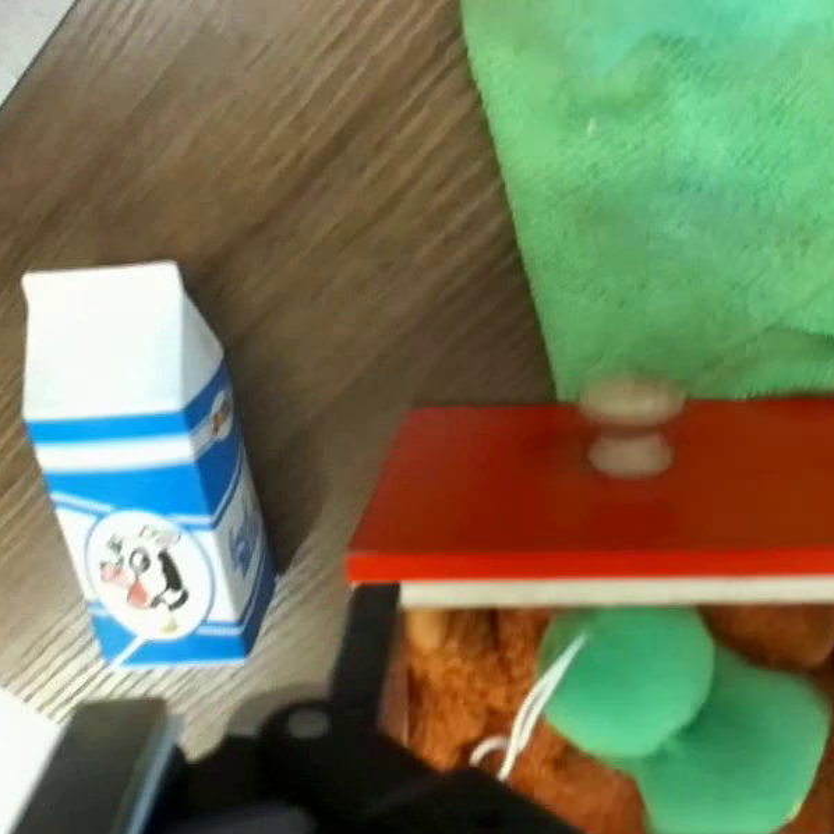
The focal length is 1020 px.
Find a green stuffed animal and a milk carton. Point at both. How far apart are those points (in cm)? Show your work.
Green stuffed animal: at (651, 711), depth ≈ 21.1 cm
Milk carton: at (156, 480), depth ≈ 24.9 cm
Difference in the image plane ≈ 12.5 cm
Depth difference = 24.9 - 21.1 = 3.8 cm
Distance = √(difference in the image plane² + depth difference²) = √(12.5² + 3.8²) = 13.1 cm
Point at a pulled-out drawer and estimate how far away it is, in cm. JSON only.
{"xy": [792, 480], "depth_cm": 21.7}
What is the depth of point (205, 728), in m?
0.34
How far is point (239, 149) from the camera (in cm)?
24.9
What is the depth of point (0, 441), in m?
0.29
